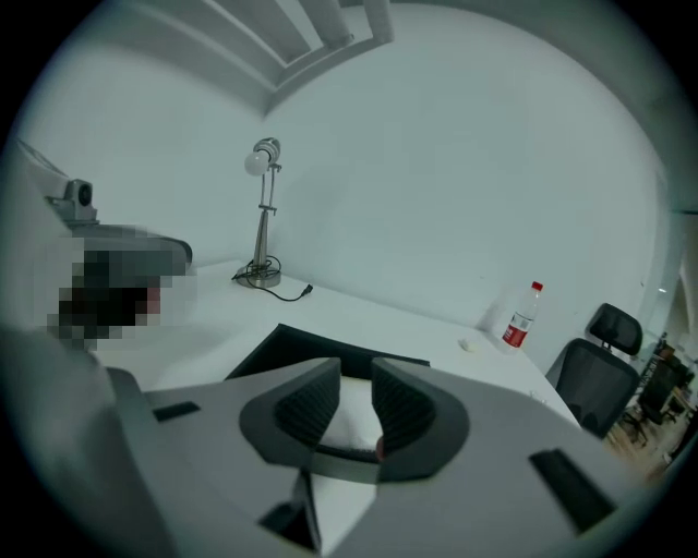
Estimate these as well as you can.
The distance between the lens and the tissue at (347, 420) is 17.7 cm.
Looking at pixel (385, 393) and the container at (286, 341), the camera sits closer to pixel (385, 393).
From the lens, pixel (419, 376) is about 7.6 cm away.
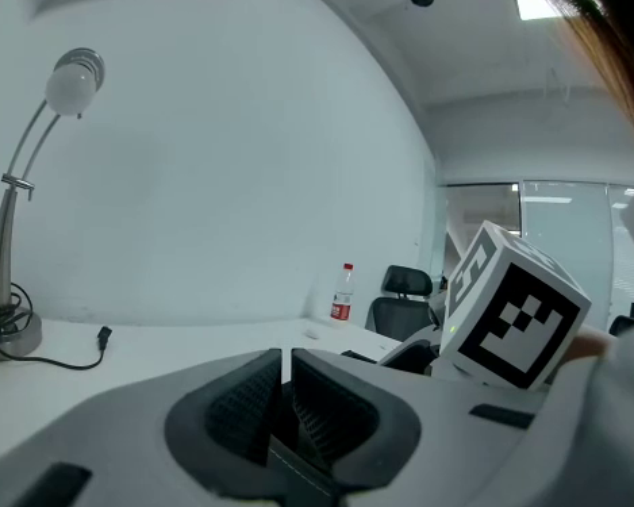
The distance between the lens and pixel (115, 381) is 16.8 cm.
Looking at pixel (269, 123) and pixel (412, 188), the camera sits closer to pixel (269, 123).
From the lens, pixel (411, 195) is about 154.1 cm away.
